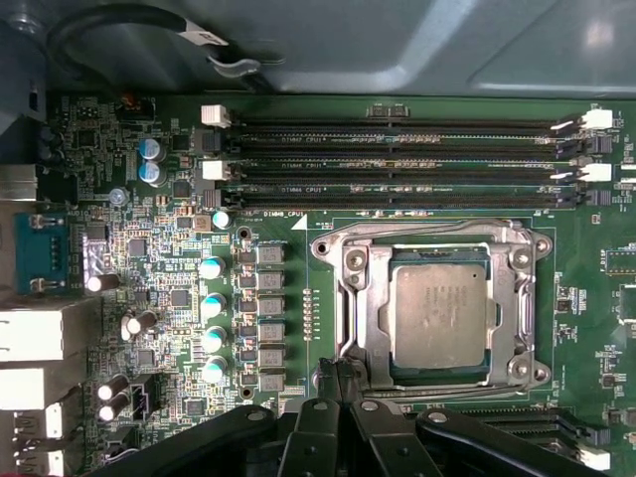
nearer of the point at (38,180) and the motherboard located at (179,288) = point at (38,180)
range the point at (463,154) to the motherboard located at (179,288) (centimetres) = 13.2
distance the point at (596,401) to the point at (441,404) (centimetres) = 7.3
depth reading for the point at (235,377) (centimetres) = 16.7
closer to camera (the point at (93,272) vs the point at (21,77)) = point at (21,77)
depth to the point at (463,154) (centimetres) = 16.6
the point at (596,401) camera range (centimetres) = 17.6
